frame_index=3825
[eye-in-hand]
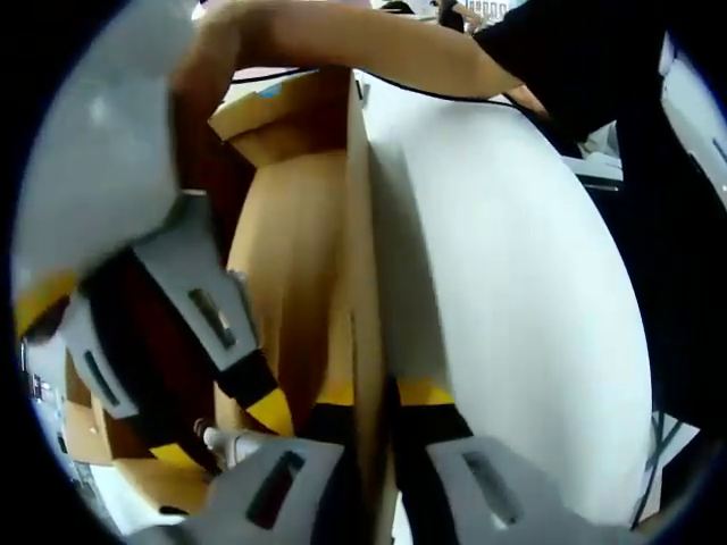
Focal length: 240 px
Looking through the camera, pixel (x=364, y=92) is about 0.293 metres away.
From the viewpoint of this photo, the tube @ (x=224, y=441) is 0.095 metres away.
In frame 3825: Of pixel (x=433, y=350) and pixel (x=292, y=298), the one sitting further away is pixel (x=292, y=298).
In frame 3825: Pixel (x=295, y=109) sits 0.170 metres from the camera.
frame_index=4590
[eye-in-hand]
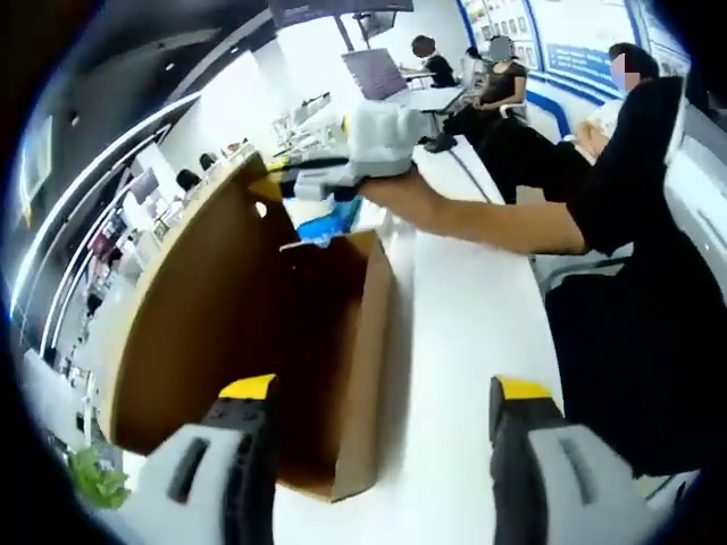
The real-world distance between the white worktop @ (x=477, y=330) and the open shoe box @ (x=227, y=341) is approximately 0.289 metres.
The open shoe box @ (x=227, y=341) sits 0.218 metres from the camera.
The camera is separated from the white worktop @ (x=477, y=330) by 0.266 metres.
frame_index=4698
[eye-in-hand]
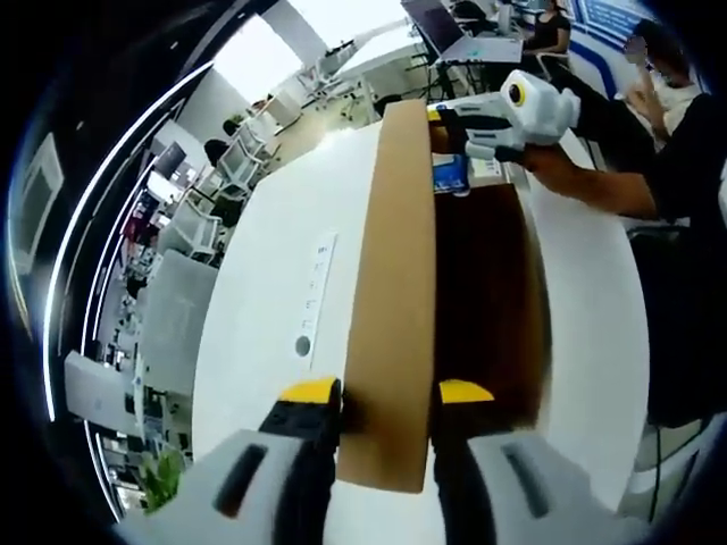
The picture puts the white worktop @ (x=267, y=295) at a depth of 0.564 metres.
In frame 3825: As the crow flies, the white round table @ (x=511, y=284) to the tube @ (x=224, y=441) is 0.206 metres.
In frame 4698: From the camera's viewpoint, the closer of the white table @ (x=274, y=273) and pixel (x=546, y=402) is pixel (x=546, y=402).
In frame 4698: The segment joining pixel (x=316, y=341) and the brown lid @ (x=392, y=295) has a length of 0.360 metres.
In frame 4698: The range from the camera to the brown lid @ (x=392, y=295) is 0.115 metres.
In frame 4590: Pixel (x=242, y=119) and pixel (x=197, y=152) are 1.343 metres apart.
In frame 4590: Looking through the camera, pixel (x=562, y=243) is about 0.279 metres away.
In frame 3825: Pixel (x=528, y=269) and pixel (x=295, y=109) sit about 0.232 metres from each other.
